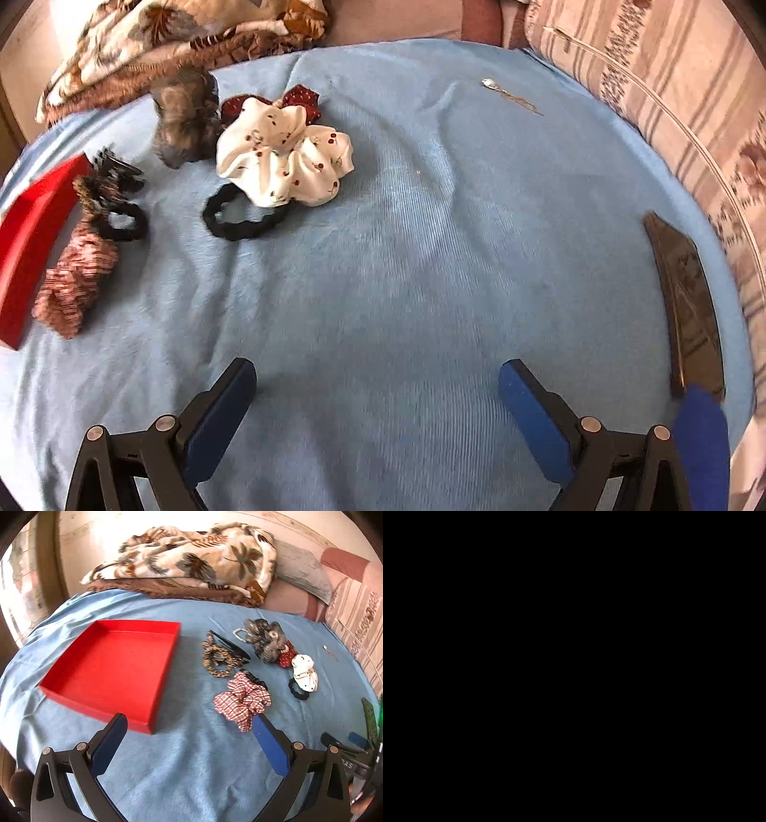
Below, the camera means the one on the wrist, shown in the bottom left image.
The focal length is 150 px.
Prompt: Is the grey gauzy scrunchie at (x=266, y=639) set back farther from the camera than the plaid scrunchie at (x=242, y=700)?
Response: yes

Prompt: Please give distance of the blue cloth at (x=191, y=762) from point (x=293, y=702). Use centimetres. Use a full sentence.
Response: As the crow flies, the blue cloth at (x=191, y=762) to point (x=293, y=702) is 20.4 cm.

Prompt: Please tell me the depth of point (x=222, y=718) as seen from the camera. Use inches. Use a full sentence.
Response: In this image, the depth of point (x=222, y=718) is roughly 7.8 in.

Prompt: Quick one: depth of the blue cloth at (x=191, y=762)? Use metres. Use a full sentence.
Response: The blue cloth at (x=191, y=762) has a depth from the camera of 0.151 m.

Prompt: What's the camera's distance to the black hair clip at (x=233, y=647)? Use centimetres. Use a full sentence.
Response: The distance between the lens and the black hair clip at (x=233, y=647) is 26.5 cm.

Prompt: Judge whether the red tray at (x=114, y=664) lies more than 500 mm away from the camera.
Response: no

